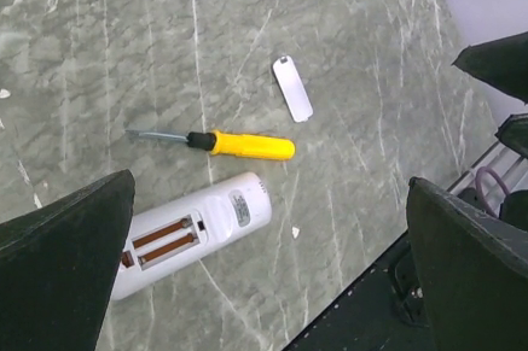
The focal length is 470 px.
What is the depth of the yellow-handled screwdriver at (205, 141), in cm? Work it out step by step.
Physical span: about 13.3 cm
Opposite edges: (133, 136), (294, 149)
Span in the image = sqrt((294 - 133)^2 + (149 - 136)^2) = 162 px
Depth = focal length * physical span / span in the image = 470 * 13.3 / 162 = 38.6 cm
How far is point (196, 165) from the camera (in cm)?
36.3
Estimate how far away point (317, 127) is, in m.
0.455
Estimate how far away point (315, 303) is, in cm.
40.6
